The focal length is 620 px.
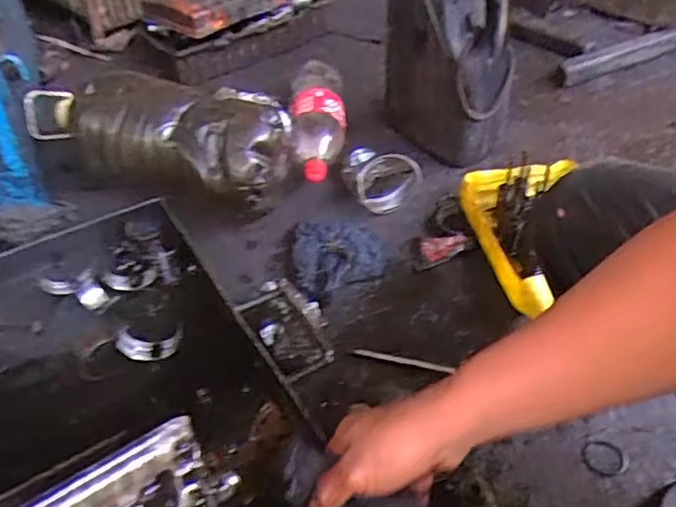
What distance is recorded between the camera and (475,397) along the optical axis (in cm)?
38.1

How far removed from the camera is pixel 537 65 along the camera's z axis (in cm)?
124.1

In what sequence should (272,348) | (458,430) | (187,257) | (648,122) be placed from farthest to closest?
(648,122), (187,257), (272,348), (458,430)

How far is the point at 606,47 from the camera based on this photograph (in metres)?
1.244

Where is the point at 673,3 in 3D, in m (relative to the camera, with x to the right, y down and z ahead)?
(0.709, -0.529, 1.320)

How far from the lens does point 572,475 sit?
2.075 feet

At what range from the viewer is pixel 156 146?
844mm

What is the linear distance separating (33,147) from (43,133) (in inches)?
1.03

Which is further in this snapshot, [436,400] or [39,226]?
[39,226]

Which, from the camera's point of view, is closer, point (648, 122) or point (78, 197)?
point (78, 197)

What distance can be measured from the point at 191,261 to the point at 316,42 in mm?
630

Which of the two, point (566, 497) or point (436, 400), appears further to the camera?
point (566, 497)

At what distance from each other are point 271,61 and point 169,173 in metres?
0.463

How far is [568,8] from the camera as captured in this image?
144.1cm

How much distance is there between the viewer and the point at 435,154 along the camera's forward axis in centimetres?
98.3

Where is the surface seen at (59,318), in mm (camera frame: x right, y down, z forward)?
(-349, 81, 781)

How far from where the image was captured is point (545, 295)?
719 millimetres

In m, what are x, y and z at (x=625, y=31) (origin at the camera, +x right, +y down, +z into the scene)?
(0.607, -0.468, 1.317)

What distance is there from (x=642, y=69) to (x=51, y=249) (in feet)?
3.599

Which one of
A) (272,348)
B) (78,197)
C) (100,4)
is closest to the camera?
(272,348)

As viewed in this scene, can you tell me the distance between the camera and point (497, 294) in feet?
2.659

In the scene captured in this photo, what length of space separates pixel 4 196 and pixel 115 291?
0.226 meters

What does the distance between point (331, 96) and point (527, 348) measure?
72.7 cm
